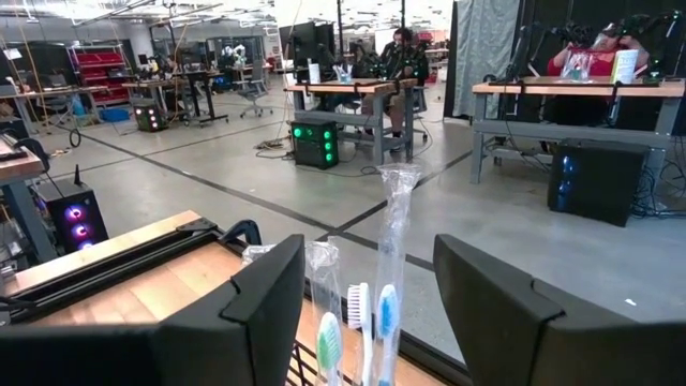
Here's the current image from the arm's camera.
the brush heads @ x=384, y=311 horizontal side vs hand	right
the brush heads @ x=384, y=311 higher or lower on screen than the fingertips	lower
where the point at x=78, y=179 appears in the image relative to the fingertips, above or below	above
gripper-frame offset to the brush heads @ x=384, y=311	0.6 inches to the right; 3.7 inches down; 3.3 inches forward
